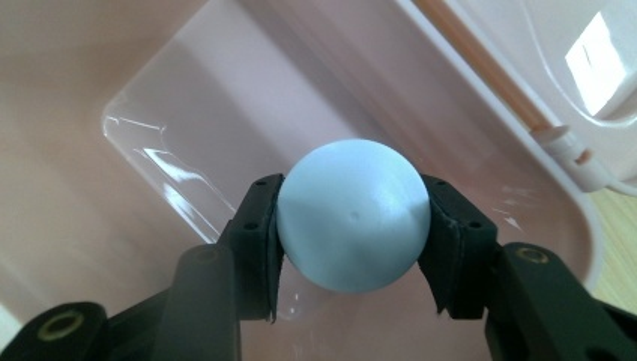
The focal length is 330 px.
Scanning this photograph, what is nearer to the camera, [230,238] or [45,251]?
[230,238]

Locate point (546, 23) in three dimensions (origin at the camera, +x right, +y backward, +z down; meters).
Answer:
(0.146, -0.208, -0.100)

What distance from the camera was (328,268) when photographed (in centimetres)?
8.4

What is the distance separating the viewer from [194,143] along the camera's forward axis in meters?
0.222

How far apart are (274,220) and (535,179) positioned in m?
0.086

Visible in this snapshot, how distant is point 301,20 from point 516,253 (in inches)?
7.62

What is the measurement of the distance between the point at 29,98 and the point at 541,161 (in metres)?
0.228

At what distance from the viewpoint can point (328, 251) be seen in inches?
3.29

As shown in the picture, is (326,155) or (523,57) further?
(523,57)

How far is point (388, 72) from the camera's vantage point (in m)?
0.212

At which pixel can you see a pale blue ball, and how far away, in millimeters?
[350,215], 83 millimeters

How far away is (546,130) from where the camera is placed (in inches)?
3.89

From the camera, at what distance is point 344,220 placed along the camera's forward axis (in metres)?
0.083

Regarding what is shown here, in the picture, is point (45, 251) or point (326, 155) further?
point (45, 251)

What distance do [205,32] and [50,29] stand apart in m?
0.085

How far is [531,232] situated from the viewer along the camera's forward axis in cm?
12.3

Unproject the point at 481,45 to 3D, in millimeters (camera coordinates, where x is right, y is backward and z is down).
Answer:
(48, -95, -39)

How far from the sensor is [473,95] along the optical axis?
100 millimetres
